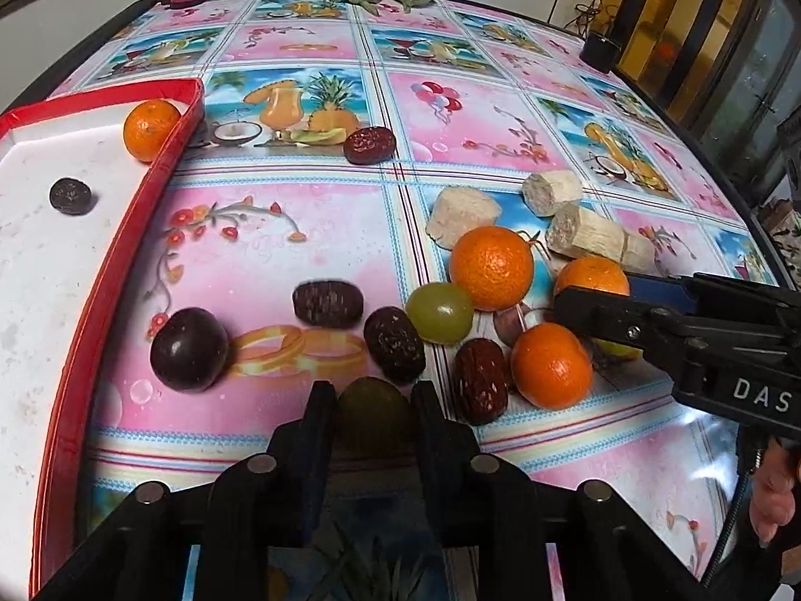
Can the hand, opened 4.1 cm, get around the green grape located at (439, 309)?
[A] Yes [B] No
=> A
